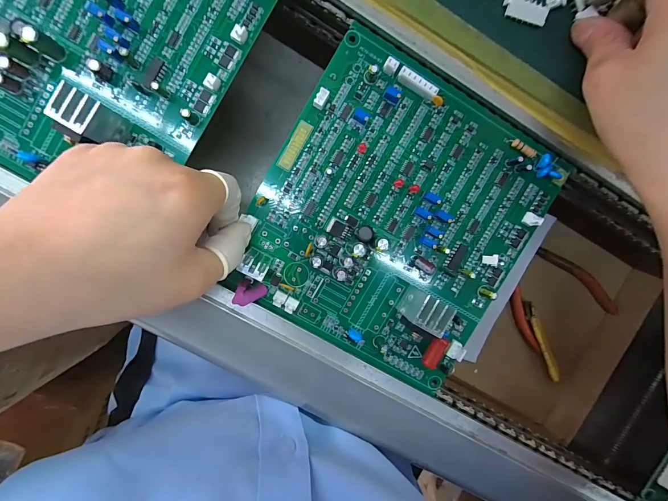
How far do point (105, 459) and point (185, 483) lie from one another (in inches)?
1.50

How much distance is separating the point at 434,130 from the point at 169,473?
24.9 centimetres

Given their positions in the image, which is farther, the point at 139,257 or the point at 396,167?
the point at 396,167

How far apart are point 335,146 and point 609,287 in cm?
36.7

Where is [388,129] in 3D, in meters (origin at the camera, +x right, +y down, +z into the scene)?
(0.036, -0.081, 0.221)

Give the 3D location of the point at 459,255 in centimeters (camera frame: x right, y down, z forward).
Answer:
(8.7, 0.3, 23.1)

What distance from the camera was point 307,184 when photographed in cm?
22.1

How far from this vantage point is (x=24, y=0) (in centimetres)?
19.7

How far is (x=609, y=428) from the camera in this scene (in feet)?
1.17

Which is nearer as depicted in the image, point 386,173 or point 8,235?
point 8,235

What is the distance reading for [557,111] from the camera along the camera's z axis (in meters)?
0.21

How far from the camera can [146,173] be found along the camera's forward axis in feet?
0.46

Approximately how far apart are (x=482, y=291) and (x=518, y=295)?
135 millimetres

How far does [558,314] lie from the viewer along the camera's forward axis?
0.39 meters

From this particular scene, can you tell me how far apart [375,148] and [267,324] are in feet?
0.45

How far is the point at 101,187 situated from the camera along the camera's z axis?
0.445ft

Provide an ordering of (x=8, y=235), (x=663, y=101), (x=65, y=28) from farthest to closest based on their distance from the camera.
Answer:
(x=65, y=28)
(x=663, y=101)
(x=8, y=235)

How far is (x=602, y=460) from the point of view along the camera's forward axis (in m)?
0.35

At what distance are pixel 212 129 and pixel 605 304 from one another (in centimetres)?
43.9

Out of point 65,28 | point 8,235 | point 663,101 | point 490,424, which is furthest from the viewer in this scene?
point 490,424

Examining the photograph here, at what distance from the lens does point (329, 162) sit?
220 millimetres

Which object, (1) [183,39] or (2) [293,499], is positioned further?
(1) [183,39]

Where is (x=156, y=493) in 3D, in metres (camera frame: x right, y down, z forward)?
(-0.083, 0.114, 0.155)
